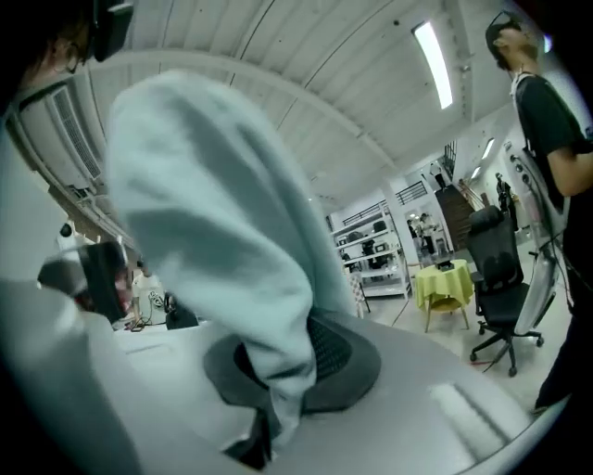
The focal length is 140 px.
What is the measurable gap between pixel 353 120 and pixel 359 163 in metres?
1.162

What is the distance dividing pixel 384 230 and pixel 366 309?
5.324 ft

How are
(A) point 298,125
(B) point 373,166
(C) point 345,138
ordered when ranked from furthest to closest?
(B) point 373,166 > (C) point 345,138 > (A) point 298,125

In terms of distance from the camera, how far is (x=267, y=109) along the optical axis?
1.270m

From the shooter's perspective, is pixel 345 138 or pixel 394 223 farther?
pixel 394 223

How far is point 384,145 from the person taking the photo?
6.919 ft

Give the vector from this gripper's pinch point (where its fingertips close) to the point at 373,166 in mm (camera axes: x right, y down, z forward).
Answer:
(1790, -1686, 2647)

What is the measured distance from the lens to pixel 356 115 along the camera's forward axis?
1.499 meters

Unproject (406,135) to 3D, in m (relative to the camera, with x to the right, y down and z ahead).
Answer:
(2.065, -1.908, 1.855)

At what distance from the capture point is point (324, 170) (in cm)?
264.8

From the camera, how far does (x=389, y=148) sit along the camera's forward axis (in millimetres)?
2214

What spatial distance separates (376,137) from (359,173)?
1.071 metres

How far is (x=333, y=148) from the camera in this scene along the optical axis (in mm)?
2110

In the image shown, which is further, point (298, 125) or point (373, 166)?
point (373, 166)

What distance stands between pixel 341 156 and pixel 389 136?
979mm

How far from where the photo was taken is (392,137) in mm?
1919

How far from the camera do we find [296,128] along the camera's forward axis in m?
1.621

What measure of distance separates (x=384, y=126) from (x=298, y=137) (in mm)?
1436

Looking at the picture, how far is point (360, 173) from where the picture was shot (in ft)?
9.679

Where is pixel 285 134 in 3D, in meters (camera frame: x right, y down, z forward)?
(-0.142, -1.442, 1.697)

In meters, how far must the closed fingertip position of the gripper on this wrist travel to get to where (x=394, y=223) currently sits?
3.513

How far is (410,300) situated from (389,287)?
0.640 m

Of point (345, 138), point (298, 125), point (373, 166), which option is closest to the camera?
point (298, 125)

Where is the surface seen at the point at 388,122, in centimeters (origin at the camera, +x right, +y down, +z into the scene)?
(148.0, -183.5, 160.5)
